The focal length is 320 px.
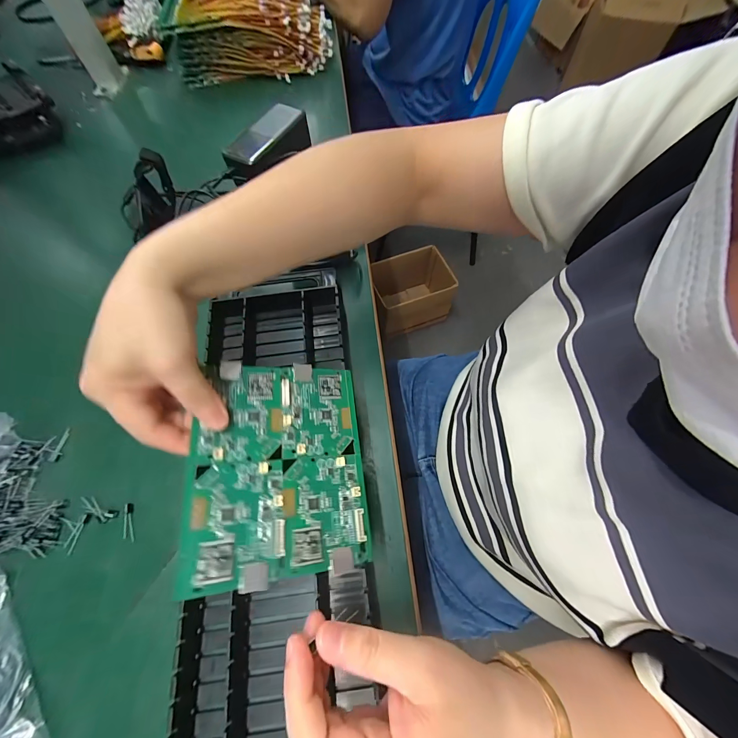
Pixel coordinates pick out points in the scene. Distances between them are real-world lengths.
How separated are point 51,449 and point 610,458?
18.89 inches

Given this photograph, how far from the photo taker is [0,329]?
0.70 meters

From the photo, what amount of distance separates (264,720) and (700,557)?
0.30m

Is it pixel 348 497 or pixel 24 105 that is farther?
pixel 24 105

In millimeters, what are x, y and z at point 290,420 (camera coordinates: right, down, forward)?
(-58, 38, 235)

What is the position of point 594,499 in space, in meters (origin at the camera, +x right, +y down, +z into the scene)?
(0.154, 0.089, 0.218)

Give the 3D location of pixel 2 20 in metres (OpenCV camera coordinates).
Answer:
(-0.790, -0.752, 0.688)

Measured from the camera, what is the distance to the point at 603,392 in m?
0.22

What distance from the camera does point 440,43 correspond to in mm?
775

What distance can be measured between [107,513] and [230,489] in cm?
17.0

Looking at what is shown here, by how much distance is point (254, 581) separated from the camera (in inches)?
7.43

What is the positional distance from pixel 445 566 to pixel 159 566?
0.30m

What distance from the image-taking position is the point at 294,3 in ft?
1.78

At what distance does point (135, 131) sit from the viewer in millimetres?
604

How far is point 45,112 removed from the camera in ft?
1.65

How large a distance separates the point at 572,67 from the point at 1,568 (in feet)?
9.26

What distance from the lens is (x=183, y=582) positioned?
18.0 cm

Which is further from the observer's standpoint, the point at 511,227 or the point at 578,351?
the point at 511,227

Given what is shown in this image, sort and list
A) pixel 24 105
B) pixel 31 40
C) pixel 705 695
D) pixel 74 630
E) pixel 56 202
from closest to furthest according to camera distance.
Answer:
pixel 705 695 → pixel 74 630 → pixel 24 105 → pixel 56 202 → pixel 31 40

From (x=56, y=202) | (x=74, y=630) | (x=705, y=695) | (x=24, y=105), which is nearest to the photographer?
(x=705, y=695)

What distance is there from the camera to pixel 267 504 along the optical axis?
209 mm

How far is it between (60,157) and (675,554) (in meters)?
0.91

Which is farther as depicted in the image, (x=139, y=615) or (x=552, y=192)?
(x=139, y=615)
